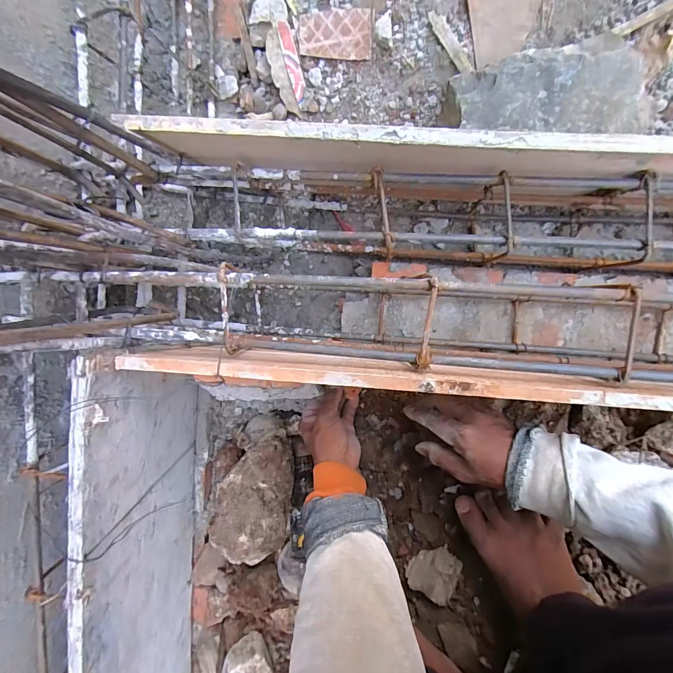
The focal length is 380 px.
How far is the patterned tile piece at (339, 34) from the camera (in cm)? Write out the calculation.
Opposite edges: (296, 34), (372, 34)
Real size ≈ 11.7 cm
Size in the image = 372 - 296 = 76 px
Distance = focal length · real size / size in the image = 380 · 11.7 / 76 = 58.5 cm
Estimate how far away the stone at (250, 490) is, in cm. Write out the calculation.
Opposite edges: (270, 435), (250, 566)
Real size ≈ 20.0 cm
Size in the image = √((270 - 250)² + (566 - 435)²) = 133 px
Distance = focal length · real size / size in the image = 380 · 20.0 / 133 = 57.1 cm
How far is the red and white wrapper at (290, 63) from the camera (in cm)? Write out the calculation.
Opposite edges: (279, 20), (301, 104)
Real size ≈ 13.8 cm
Size in the image = √((301 - 279)² + (104 - 20)²) = 87 px
Distance = focal length · real size / size in the image = 380 · 13.8 / 87 = 60.3 cm
